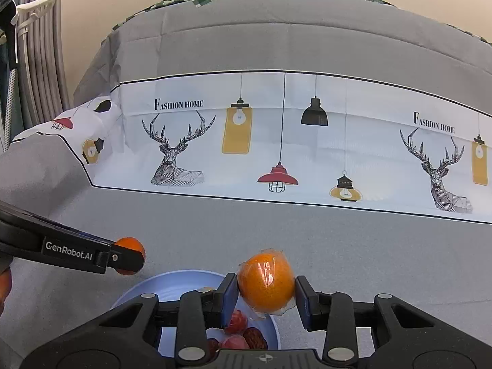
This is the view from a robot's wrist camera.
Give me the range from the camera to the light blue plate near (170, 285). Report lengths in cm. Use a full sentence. The z-distance from the camera to the light blue plate near (170, 285) is 29.7cm.
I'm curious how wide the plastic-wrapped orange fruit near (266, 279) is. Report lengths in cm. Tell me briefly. Measured across, the plastic-wrapped orange fruit near (266, 279) comes to 3.1cm.
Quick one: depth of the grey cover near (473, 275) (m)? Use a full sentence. The range from the camera to the grey cover near (473, 275) is 0.311m.
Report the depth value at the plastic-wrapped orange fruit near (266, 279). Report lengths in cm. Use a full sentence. Along the camera's viewing axis, the plastic-wrapped orange fruit near (266, 279) is 13.3cm out.
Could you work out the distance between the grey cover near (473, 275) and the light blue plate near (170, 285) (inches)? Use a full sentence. The estimated distance from the light blue plate near (170, 285) to the grey cover near (473, 275) is 18.3in.
